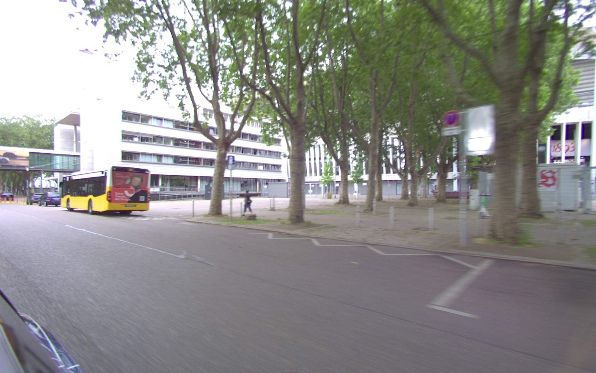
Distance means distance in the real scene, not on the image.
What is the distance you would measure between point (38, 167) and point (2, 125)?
47.2m

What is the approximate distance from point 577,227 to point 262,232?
11883 mm

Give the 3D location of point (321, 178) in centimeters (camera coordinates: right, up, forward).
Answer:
(682, 155, 7599)

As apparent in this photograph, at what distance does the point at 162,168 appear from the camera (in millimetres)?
50502

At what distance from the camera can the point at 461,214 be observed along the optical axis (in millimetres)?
17817

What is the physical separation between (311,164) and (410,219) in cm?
6172

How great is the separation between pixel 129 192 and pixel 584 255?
20790mm

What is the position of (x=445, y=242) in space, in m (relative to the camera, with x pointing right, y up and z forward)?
(4.38, -1.59, 8.93)

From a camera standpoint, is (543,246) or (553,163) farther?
(553,163)

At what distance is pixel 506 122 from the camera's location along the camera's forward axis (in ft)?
26.9

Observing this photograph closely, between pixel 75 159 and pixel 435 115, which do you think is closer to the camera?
pixel 435 115

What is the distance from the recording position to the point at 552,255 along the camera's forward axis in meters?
7.16

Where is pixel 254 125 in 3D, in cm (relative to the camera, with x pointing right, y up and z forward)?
(-879, 1302, 6930)

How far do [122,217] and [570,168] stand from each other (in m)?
27.5

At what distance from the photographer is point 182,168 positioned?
2087 inches

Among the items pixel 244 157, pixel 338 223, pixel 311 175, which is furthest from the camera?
pixel 311 175

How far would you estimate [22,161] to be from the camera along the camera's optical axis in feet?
157

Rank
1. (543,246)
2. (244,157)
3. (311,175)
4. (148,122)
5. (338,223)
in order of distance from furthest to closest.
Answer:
(311,175)
(244,157)
(148,122)
(338,223)
(543,246)

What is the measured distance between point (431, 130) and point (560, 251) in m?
21.5

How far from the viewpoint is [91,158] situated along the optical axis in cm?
5003

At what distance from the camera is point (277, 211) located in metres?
23.7

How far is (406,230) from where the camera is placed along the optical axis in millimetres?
12198
